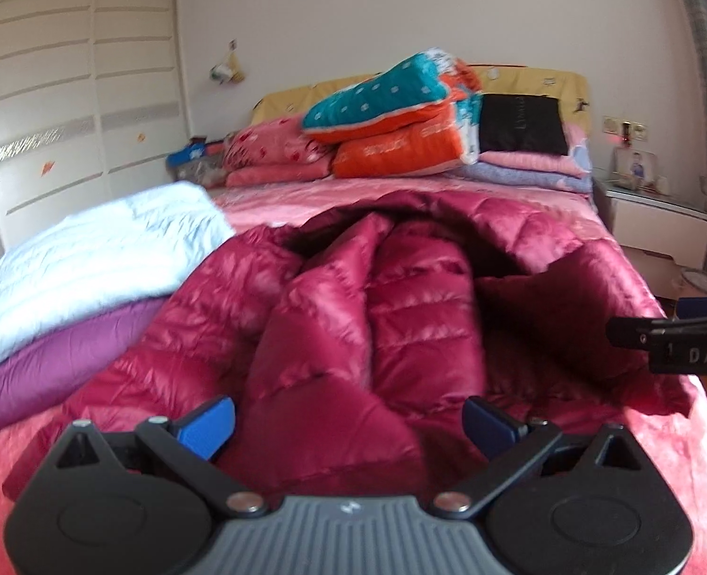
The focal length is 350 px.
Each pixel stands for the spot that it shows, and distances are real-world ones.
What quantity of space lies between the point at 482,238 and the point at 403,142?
993 millimetres

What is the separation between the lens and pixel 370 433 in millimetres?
128

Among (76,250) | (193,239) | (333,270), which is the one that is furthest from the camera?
(193,239)

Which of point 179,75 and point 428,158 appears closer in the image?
point 428,158

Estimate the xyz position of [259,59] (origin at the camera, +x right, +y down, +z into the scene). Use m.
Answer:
(-0.567, -1.411, 1.777)

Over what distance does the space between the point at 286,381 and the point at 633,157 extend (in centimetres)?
172.5

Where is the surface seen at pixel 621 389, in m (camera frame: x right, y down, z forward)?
(0.179, 0.063, 0.176)

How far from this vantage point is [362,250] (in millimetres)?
270

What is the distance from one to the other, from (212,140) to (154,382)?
7.845 feet

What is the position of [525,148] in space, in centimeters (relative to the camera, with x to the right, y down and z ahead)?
(60.1, -49.8, 106.5)

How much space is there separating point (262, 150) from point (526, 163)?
109.6 centimetres

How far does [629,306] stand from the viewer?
0.171 metres

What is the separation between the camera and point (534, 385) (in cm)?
21.4

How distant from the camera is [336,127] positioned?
4.043 ft

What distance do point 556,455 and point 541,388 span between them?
156 millimetres

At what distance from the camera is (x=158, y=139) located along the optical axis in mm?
2011

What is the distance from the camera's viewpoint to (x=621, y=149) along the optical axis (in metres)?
1.139

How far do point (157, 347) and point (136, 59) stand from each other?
8.331 feet

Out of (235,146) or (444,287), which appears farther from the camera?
(235,146)

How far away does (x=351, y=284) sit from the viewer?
0.796 ft

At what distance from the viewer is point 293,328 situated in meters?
0.194

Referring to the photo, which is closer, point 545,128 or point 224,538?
point 224,538

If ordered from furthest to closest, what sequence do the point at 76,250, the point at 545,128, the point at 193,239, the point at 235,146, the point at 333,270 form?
the point at 235,146 → the point at 545,128 → the point at 193,239 → the point at 76,250 → the point at 333,270
